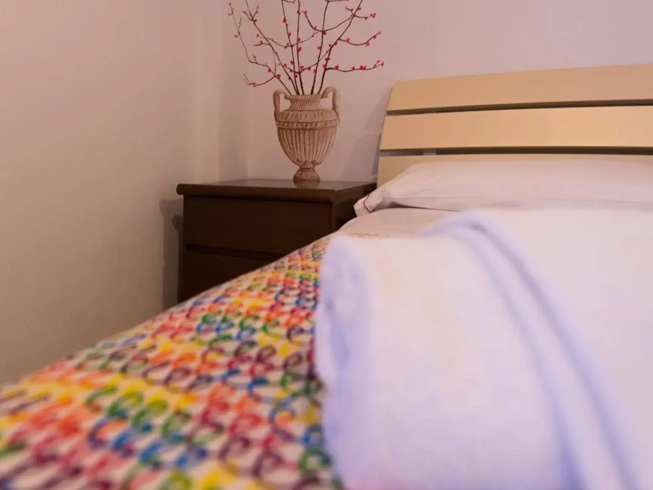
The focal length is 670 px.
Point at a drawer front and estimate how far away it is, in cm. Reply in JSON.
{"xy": [254, 224], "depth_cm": 167.3}
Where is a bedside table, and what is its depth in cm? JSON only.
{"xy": [255, 224], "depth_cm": 167.3}
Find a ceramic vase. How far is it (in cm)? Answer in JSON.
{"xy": [306, 131], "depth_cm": 180.7}
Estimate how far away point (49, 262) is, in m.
1.504
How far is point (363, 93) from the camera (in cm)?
202.1
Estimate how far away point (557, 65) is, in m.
1.760
